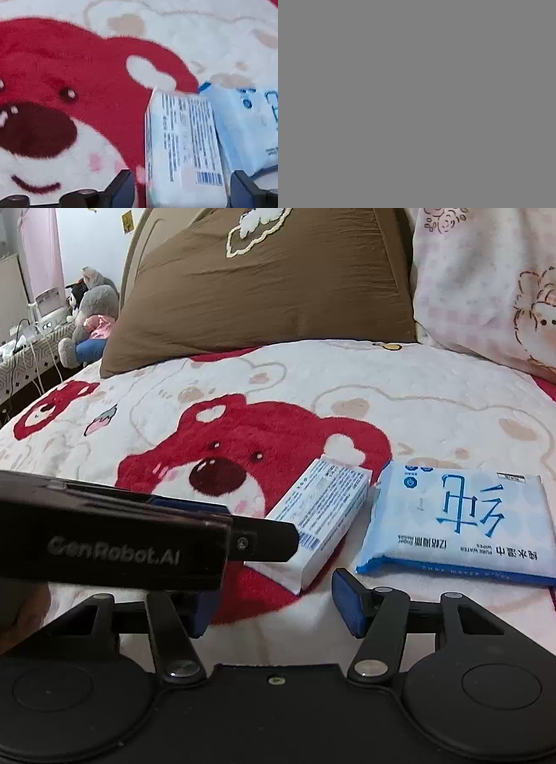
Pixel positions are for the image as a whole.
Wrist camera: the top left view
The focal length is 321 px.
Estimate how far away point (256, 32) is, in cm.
33.4
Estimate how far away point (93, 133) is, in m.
0.189
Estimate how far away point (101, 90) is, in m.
0.214
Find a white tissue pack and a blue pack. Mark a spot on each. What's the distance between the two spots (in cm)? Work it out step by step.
White tissue pack: at (182, 155), depth ≈ 18.2 cm
Blue pack: at (274, 126), depth ≈ 22.5 cm
Gap in the image plane ≈ 6.9 cm
Depth gap = 22.5 − 18.2 = 4.3 cm
Distance = √(gap in the image plane² + depth gap²) = √(6.9² + 4.3²) = 8.1 cm
